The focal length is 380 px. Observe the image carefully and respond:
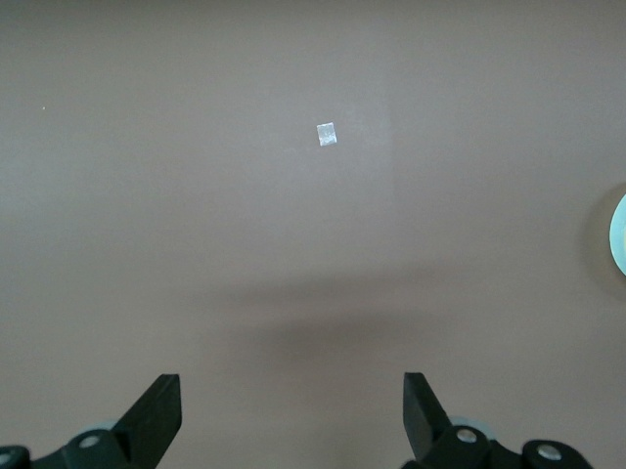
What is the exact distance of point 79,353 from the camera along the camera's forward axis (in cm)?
60.8

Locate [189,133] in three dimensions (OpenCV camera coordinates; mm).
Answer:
(-185, -154, 552)

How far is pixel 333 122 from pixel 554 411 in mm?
565

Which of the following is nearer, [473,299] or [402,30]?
[402,30]

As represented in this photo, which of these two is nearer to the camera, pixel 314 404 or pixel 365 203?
pixel 365 203

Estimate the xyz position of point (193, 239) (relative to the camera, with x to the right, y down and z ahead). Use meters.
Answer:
(-0.186, 0.002, 0.574)

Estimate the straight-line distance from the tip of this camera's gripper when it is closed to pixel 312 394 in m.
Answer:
0.478

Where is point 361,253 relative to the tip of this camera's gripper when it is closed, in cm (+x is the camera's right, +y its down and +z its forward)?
(7.8, -4.0, 40.4)

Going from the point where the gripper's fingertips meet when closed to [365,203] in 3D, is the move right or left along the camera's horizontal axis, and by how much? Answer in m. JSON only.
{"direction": "right", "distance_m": 0.083}

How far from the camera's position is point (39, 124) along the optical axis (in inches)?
21.99

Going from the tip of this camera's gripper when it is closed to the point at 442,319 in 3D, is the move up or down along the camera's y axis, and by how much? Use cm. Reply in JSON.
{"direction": "down", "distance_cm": 6.1}

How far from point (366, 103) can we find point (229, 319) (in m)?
0.383

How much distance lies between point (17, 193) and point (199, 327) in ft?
1.133

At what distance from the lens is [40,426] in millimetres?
629

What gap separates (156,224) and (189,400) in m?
0.290

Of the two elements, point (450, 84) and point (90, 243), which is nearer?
point (450, 84)

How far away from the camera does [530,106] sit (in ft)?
1.735

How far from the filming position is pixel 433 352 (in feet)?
1.923

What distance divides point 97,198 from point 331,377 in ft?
1.489

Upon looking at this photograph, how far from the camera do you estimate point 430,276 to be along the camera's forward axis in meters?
0.569

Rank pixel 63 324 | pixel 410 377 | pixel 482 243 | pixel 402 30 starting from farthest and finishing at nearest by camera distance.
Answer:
pixel 63 324 > pixel 482 243 > pixel 402 30 > pixel 410 377

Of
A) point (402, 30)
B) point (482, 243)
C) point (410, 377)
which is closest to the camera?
point (410, 377)

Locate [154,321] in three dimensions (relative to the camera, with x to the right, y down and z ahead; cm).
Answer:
(-25.6, 13.2, 59.6)

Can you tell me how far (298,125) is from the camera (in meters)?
0.545

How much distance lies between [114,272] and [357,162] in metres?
0.408

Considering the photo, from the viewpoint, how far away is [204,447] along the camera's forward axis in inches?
24.61

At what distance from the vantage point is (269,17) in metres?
0.525
